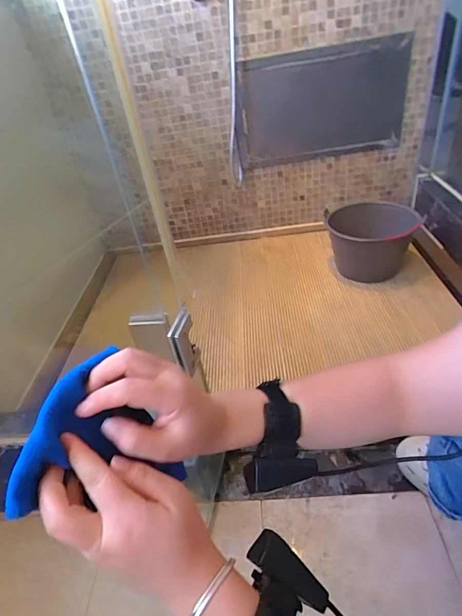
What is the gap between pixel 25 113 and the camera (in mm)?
1191

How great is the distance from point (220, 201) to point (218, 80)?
40.0 centimetres

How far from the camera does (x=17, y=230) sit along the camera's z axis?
52.16 inches

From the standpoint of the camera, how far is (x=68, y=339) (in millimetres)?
1080

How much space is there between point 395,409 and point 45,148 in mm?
1364

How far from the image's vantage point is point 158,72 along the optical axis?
1.191m

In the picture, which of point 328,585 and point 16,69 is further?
point 16,69

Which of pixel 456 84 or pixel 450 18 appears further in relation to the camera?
pixel 456 84

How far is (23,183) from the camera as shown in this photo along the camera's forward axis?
1.275 meters

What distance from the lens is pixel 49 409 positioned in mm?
265

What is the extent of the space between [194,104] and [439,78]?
2.571ft

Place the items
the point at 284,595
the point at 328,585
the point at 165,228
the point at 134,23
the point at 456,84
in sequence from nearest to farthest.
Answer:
1. the point at 284,595
2. the point at 165,228
3. the point at 328,585
4. the point at 134,23
5. the point at 456,84

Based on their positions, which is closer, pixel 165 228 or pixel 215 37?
pixel 165 228

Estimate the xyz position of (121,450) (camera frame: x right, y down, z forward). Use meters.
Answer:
(-0.085, 0.111, 0.288)

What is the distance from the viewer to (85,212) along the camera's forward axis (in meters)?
1.404

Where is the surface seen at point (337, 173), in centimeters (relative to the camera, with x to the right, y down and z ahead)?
(38.8, -49.1, 136.3)

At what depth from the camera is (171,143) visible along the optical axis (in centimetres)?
129.9

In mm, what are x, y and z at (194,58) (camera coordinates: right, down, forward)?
(-114, -775, 1156)

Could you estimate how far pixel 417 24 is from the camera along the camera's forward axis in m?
1.176

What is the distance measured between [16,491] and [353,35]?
1.400 meters

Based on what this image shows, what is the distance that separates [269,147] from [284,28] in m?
0.335

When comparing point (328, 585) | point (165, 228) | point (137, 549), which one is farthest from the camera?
point (328, 585)

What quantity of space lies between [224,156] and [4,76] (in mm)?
698
